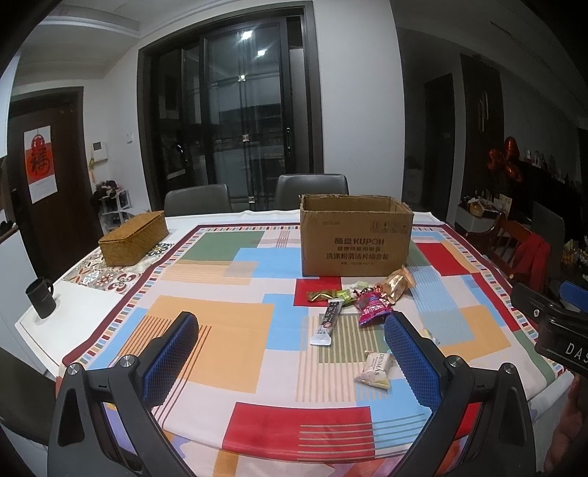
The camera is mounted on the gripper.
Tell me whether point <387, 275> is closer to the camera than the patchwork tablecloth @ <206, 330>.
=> No.
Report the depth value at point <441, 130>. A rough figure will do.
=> 2350 mm.
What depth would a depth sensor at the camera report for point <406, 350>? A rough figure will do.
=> 82 mm.
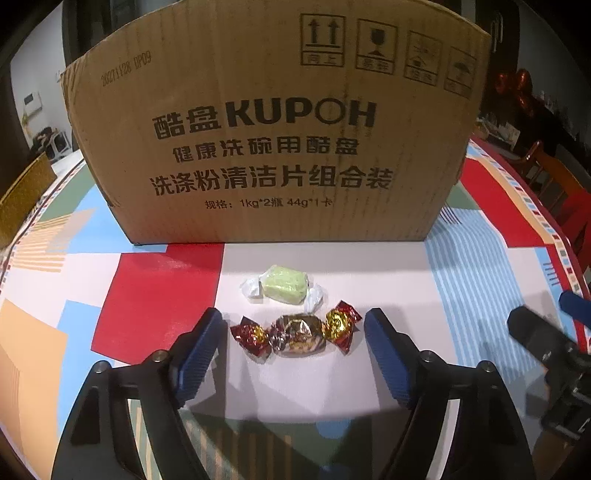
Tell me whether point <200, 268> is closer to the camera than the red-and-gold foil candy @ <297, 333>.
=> No.
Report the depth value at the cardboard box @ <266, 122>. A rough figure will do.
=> 87 mm.
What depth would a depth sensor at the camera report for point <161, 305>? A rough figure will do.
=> 127 mm.
